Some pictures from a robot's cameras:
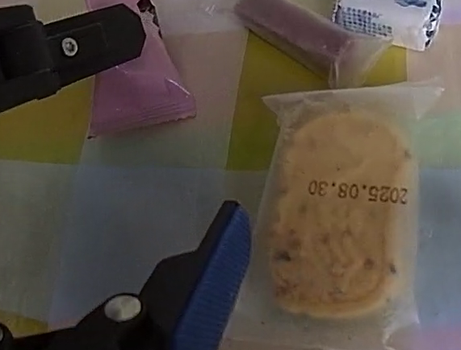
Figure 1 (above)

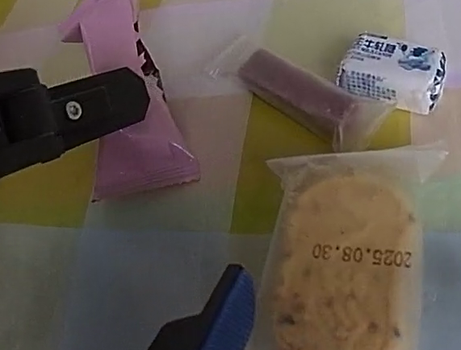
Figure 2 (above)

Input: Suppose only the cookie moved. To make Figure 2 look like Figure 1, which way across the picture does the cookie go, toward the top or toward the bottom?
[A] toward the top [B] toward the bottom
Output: A
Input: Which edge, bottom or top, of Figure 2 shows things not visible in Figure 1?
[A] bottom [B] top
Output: B
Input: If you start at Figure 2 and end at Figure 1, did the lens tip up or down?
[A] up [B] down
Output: B
